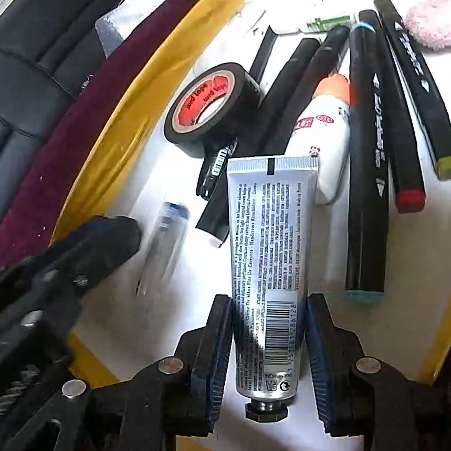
Seen from the camera, the glue bottle at column 322, row 127 lies at a depth of 5 inches.
The camera depth at the silver cream tube is 4 inches.
The span of the silver cream tube from edge to edge is 1 inch.
From the glue bottle at column 322, row 127 to the silver cream tube at column 269, row 191 it is 2 inches.
